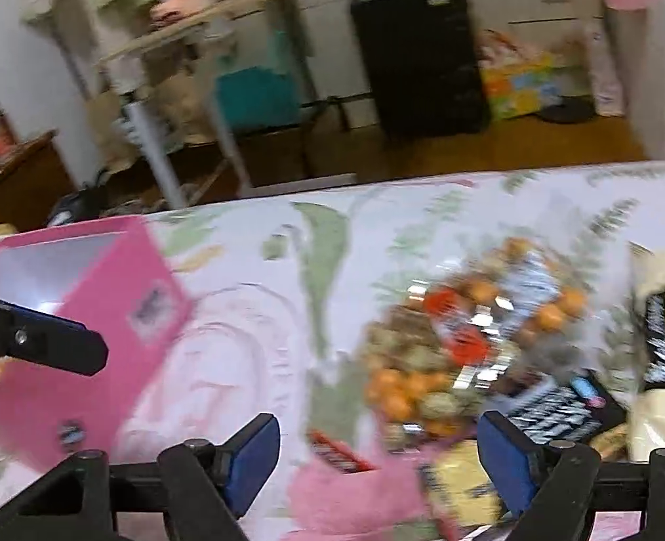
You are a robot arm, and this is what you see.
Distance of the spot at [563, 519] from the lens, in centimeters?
6.3 cm.
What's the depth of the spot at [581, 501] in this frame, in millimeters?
67 mm.
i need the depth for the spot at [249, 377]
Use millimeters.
357 mm.
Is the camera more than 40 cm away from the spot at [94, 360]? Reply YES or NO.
NO.
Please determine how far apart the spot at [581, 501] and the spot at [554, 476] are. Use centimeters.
1.3 cm.
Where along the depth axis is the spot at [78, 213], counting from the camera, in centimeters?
125.5 cm.
